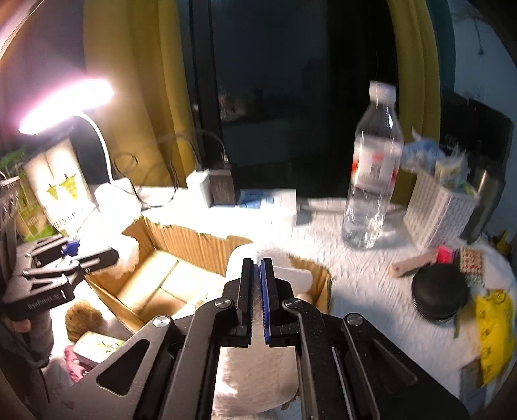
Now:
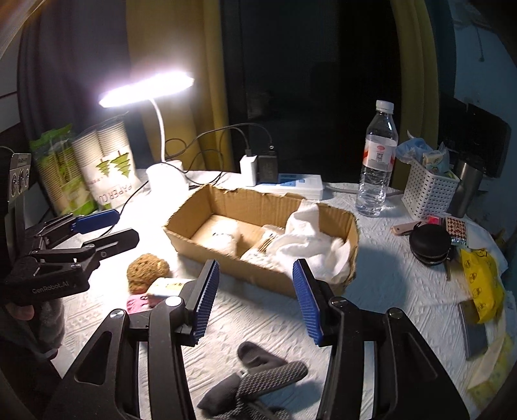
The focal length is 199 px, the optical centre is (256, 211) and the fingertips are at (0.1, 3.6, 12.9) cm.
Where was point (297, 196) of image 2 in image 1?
[241, 239]
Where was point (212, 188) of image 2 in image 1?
[147, 221]
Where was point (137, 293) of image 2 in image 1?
[72, 344]
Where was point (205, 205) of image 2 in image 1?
[143, 239]
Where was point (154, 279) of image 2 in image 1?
[84, 333]
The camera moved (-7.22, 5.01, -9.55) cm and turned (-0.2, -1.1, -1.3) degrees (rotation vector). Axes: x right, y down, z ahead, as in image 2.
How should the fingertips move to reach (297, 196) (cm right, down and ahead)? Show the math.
In image 1: (241, 239)
Lens distortion: small
Corrected for the turn = (241, 239) rotated by (0.2, 1.1, 1.3) degrees = (244, 238)
Parallax in x = 244 - 297 = -53 px
Pixels from centre = 244 - 256 = -12 px
Depth = (focal length * move right - pixels from centre * move ahead) / parallax = (199 * (-7.22) - (-12) * (-9.55)) / (-53) = (-1436.78 - 114.6) / (-53) = -1551.38 / (-53) = 29.3 cm
Right of the camera = (x - centre x) * depth / focal length = (297 - 256) * 29.3 / 199 = 6.0 cm
Down from the camera = (y - centre y) * depth / focal length = (196 - 211) * 29.3 / 199 = -2.2 cm
Offset = (right, down, depth) - fingertips = (6.0, -2.2, 29.3) - (0.1, 3.6, 12.9) = (5.9, -5.8, 16.4) cm
Between the fingers? no
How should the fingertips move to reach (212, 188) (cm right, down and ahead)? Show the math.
In image 1: (147, 221)
Lens distortion: too large to triangulate
Estimated depth: about 35.5 cm
Right of the camera: about -8.0 cm
Down from the camera: about -4.1 cm
Offset = (right, down, depth) - fingertips = (-8.0, -4.1, 35.5) - (0.1, 3.6, 12.9) = (-8.1, -7.7, 22.6) cm
Between the fingers? no
